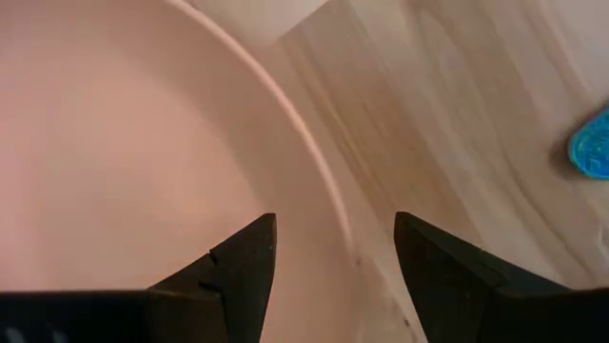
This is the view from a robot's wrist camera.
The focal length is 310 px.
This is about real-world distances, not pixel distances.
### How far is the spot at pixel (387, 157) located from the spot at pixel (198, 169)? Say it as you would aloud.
ninety-three millimetres

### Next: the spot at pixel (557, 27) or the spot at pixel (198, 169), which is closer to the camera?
the spot at pixel (557, 27)

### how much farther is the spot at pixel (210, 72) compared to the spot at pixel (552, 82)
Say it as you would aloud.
thirty-five millimetres

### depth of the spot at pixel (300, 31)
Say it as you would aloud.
one hundred twenty-seven millimetres

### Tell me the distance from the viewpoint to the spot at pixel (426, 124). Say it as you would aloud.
one hundred twenty-one millimetres

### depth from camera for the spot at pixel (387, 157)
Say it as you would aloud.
one hundred twenty-eight millimetres

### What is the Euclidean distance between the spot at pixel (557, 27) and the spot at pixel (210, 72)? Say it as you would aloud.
one hundred thirty-three millimetres

